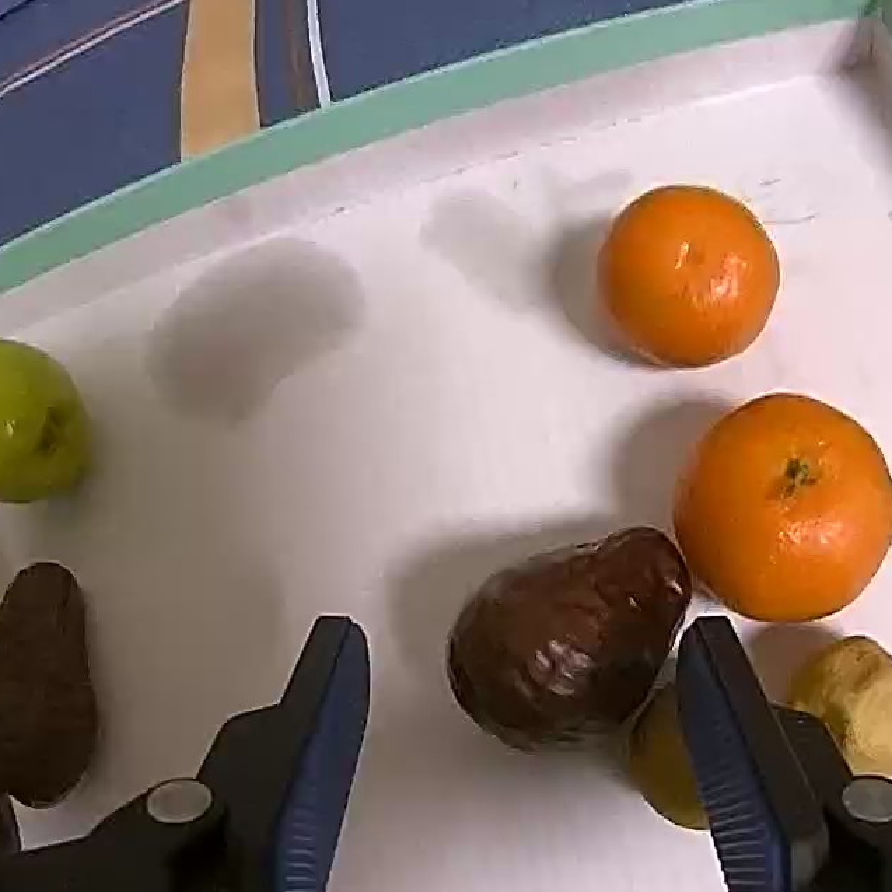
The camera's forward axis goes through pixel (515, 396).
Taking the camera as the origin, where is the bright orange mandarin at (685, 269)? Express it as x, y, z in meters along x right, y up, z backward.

(0.031, 0.027, -0.153)

